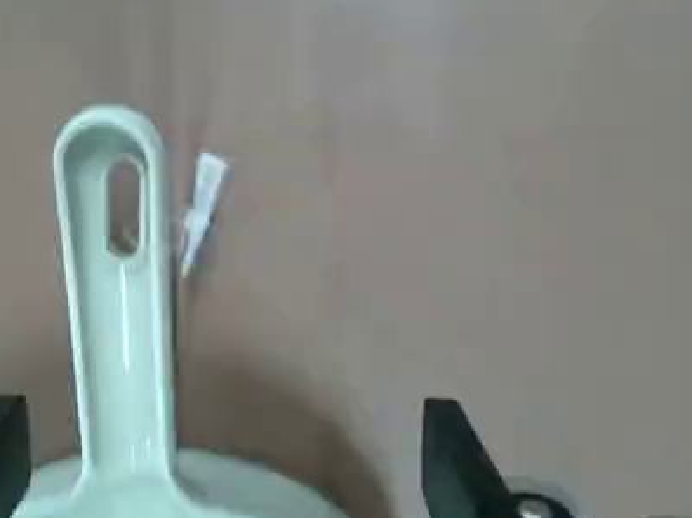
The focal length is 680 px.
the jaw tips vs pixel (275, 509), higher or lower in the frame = higher
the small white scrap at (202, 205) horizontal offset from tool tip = left by 2 cm
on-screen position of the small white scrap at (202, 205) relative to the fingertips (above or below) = above
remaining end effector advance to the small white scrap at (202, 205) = 13 cm
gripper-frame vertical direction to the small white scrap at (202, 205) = up
